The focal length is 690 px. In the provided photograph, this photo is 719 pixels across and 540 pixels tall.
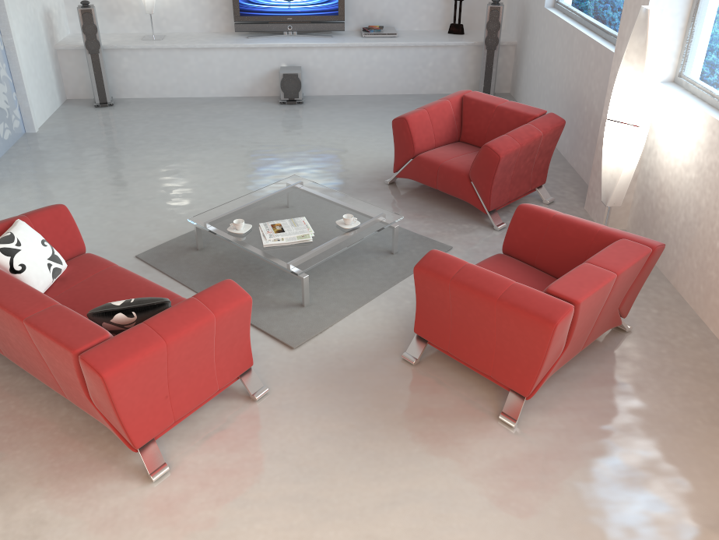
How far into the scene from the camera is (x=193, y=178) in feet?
21.0

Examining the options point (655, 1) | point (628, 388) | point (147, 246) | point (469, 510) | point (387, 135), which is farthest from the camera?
point (387, 135)

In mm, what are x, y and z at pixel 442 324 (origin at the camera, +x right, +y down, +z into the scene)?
(472, 310, 3939)

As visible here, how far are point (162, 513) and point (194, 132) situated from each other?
16.6ft

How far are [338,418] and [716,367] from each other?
227 centimetres

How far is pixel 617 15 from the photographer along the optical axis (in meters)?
5.90

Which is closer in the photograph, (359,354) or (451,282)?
(451,282)

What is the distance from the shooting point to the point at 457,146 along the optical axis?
20.0 feet

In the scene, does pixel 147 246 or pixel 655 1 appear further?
pixel 147 246

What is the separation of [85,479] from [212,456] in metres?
0.60

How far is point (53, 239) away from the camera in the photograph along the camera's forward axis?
4280mm

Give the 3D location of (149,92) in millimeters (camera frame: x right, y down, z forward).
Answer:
(-2584, -2178, 8443)

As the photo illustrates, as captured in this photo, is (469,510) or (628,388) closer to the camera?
(469,510)

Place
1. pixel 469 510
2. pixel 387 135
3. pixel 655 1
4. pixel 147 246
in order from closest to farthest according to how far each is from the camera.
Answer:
pixel 469 510, pixel 655 1, pixel 147 246, pixel 387 135

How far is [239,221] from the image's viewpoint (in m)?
4.92

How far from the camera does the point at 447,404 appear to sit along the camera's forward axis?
12.5ft

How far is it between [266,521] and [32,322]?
55.7 inches

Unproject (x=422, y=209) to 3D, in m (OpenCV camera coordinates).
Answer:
(0.54, -0.52, 5.88)

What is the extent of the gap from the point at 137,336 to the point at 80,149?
454 cm

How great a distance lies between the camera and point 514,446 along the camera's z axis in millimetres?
3543

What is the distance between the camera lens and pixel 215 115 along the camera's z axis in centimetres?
792

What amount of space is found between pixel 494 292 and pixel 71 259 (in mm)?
2643

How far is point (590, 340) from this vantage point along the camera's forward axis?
3951mm
